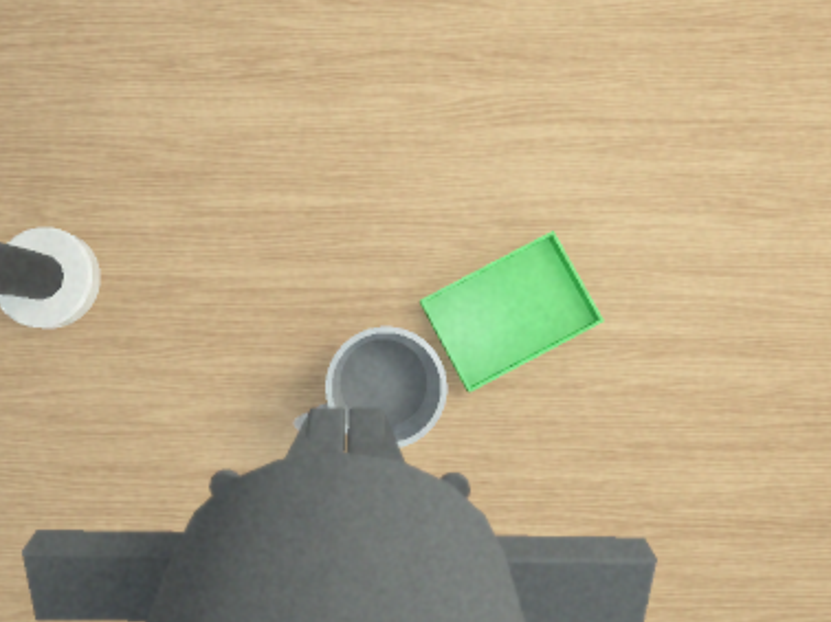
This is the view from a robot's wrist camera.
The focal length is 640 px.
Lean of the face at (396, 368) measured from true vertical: 90°
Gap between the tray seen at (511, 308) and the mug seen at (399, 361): 1.9 centimeters
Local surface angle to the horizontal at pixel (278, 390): 0°
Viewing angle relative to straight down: 6°
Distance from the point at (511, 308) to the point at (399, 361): 11.1 centimeters
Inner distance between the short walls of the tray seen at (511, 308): 12.7 centimeters
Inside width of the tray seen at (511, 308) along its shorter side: 8.5 centimeters
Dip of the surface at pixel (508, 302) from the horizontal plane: 0°
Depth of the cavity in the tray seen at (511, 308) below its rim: 1.4 centimeters
